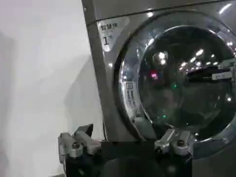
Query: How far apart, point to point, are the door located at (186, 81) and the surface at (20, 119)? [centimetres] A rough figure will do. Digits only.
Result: 127
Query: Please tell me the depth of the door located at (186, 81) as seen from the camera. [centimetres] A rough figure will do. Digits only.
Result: 64
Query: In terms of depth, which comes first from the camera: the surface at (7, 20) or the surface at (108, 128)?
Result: surface at (108, 128)
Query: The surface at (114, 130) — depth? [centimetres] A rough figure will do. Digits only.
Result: 61
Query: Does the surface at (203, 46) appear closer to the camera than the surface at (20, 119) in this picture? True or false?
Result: True.
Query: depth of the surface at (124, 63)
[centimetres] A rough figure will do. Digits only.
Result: 60
